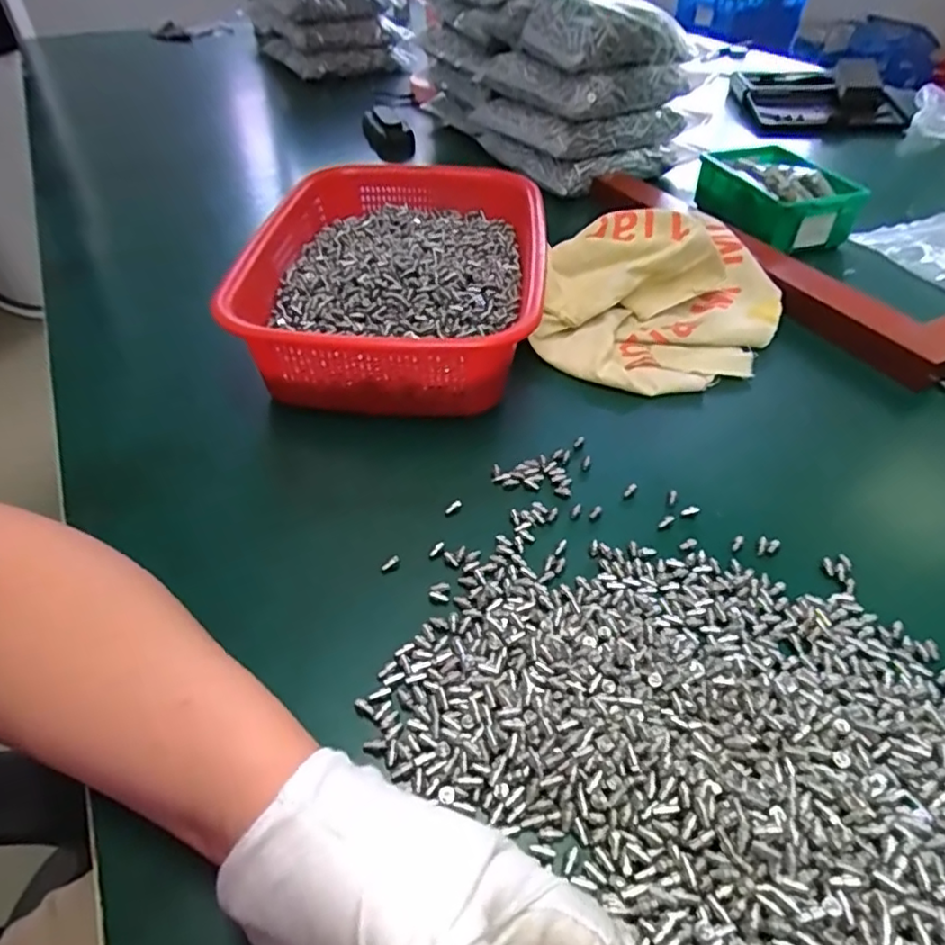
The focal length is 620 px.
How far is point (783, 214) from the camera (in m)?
0.597
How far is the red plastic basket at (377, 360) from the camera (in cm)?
47.8
